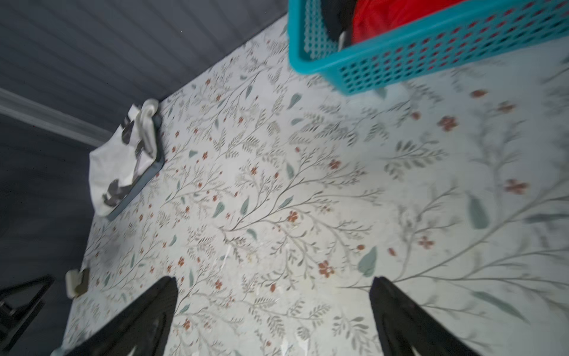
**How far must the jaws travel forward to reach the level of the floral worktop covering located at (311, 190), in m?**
about 0.179 meters

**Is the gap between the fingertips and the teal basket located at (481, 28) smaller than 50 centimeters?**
yep

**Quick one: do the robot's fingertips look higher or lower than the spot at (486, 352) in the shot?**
higher

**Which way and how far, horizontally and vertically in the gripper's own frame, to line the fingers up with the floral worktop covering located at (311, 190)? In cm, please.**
5.4 centimeters to the right; 6.0 centimeters down

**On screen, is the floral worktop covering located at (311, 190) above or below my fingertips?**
above

